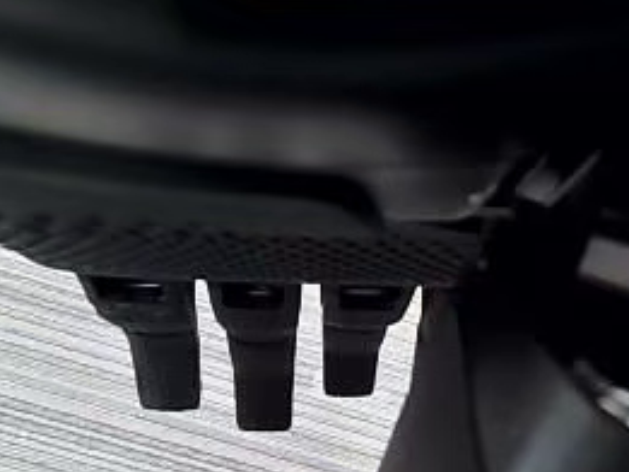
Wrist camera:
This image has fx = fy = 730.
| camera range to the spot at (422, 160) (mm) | 67 |
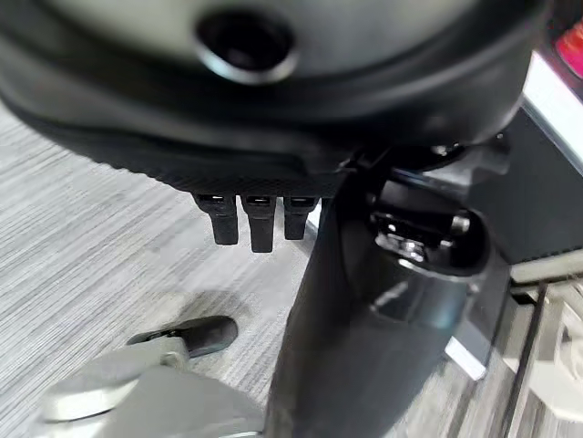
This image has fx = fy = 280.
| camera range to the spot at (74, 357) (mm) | 509 |
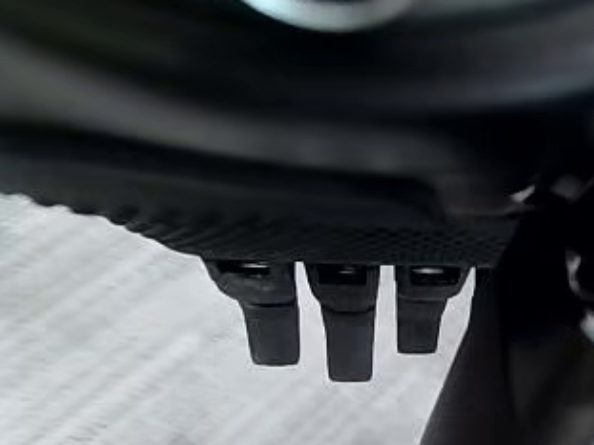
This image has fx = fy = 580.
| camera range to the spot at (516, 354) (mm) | 67 |
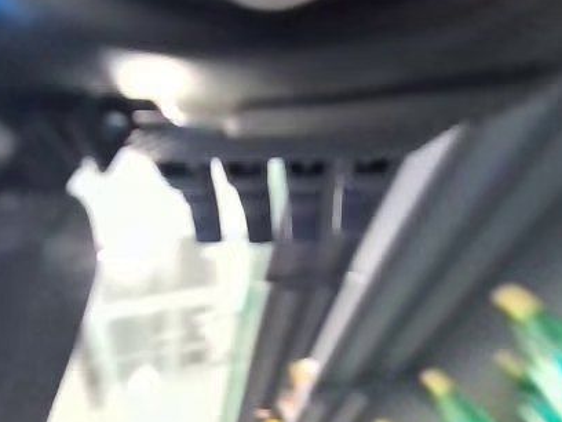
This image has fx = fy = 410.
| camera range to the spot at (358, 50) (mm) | 54 |
